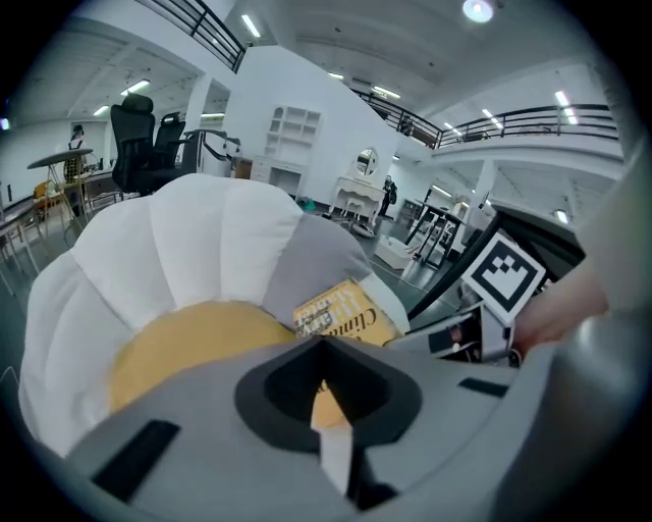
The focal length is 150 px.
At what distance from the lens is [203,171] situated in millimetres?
1798

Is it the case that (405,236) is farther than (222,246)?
Yes

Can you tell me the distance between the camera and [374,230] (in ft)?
8.908

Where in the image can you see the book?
[342, 314]

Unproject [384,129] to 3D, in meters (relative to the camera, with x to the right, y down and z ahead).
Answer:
(1.215, -2.581, 2.366)

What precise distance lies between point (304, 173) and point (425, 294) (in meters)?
2.553

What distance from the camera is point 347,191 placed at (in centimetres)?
270.7

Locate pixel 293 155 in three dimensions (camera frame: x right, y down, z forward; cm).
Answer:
(-56.8, -206.9, 264.7)

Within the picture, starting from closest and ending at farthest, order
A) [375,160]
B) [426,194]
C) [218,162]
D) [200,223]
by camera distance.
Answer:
[200,223], [218,162], [375,160], [426,194]

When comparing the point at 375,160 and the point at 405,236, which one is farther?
the point at 405,236

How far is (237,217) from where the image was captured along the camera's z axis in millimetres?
371

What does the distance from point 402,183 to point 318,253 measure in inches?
238.40

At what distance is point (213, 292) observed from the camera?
348mm

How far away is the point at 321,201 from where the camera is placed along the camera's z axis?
314.0 centimetres

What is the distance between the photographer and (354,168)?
2760mm

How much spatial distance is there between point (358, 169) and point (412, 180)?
3.458 m

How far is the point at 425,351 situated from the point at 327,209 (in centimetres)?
314.9

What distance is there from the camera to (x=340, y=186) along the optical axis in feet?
8.775
